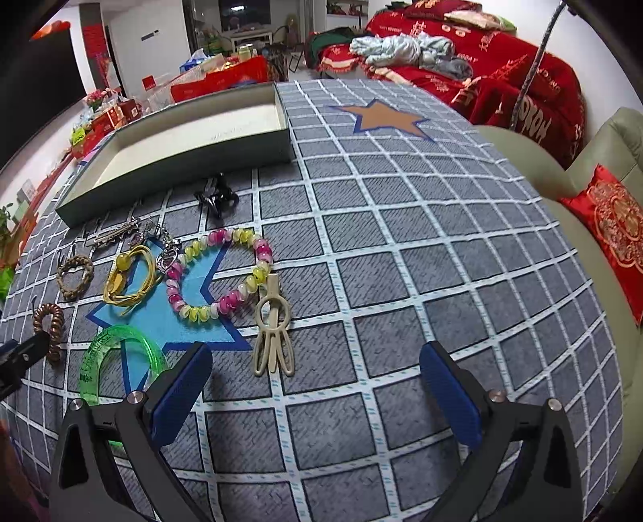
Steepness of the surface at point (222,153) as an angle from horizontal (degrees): 90
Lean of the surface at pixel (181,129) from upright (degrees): 89
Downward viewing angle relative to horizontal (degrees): 55
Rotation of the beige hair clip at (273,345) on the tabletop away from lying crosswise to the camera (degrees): 87
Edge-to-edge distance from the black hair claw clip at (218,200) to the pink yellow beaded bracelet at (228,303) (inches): 0.5
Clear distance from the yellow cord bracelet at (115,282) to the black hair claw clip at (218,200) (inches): 2.1
